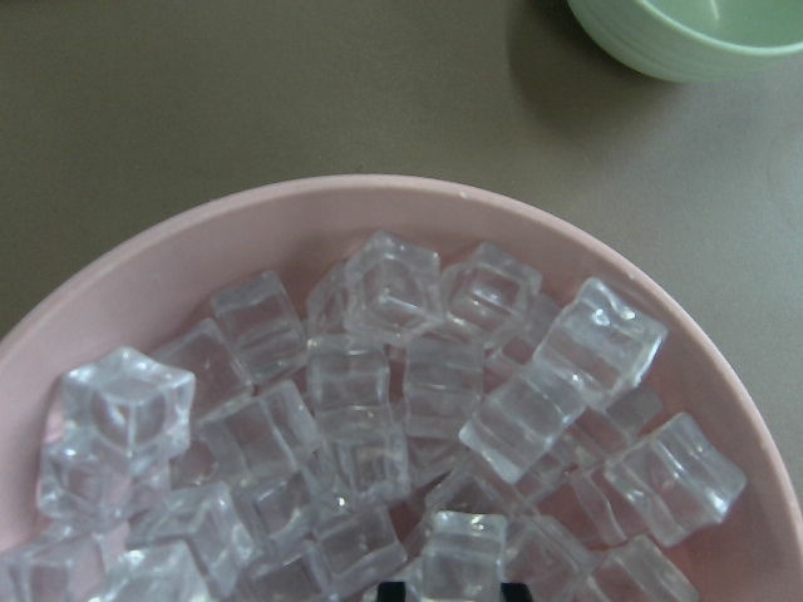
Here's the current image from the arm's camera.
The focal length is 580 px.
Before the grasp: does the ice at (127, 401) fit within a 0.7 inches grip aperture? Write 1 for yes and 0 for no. 0
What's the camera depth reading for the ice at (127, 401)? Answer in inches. 5.6 inches
